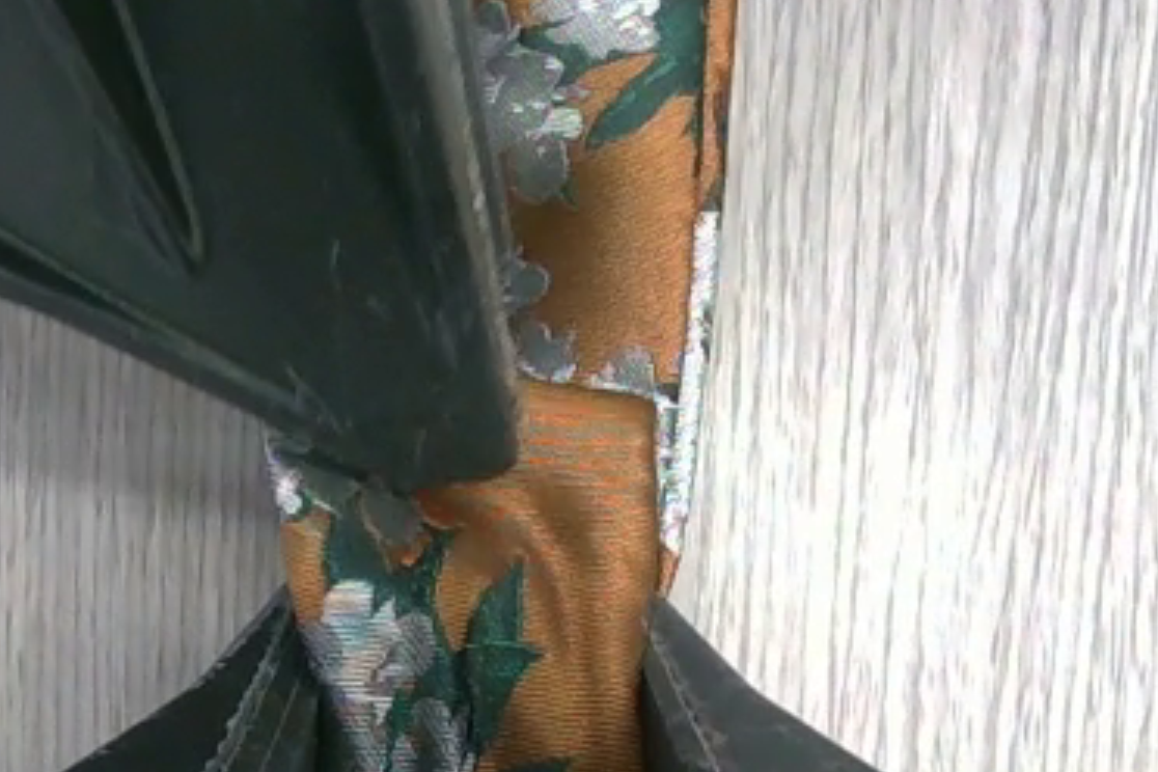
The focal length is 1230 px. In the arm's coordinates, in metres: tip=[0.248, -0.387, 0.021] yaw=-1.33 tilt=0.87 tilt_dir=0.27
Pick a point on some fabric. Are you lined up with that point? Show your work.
Fabric: at (474, 617)
Where the gripper would land if lowered straight down: (479, 620)
Gap right in the image: about 0.001 m
Gap up in the image: about 0.005 m
Image right, in the arm's axes = (cos(yaw), sin(yaw)) = (cos(-1.33), sin(-1.33)) = (0.238, -0.971)
Image up, in the arm's axes = (-sin(yaw), cos(yaw)) = (0.971, 0.238)
Move = gap right * image right + gap up * image up = 0.001 * (0.238, -0.971) + 0.005 * (0.971, 0.238) = (0.005, 0.000) m
New position = tip + move = (0.248, -0.387) + (0.005, 0.000) = (0.253, -0.387) m
Length of the move = sqrt(0.005^2 + 0.000^2) = 0.005 m
Lined up (within 0.02 m)? 0.005 < 0.02, so yes
